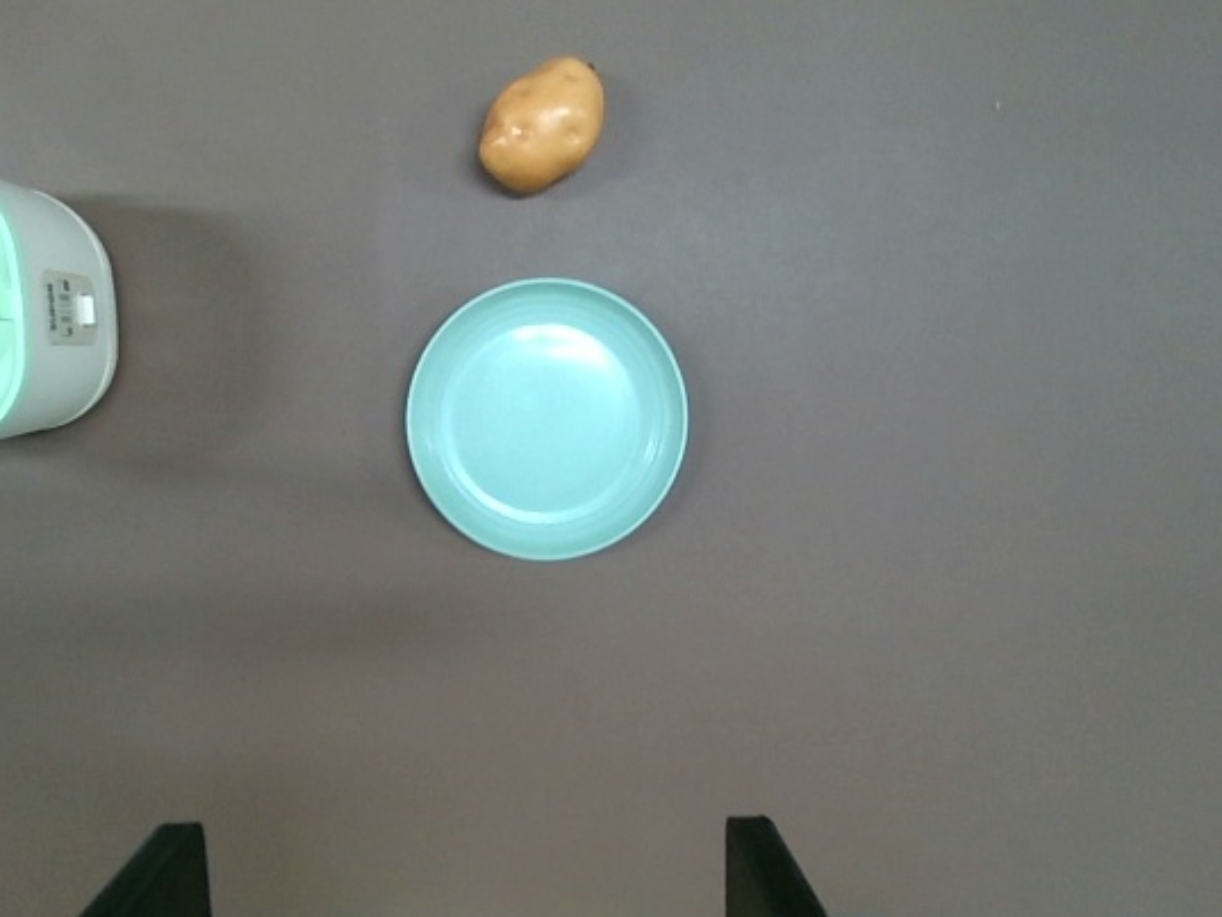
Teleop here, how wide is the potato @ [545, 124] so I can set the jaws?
9.3 cm
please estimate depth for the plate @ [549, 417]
63.3 cm
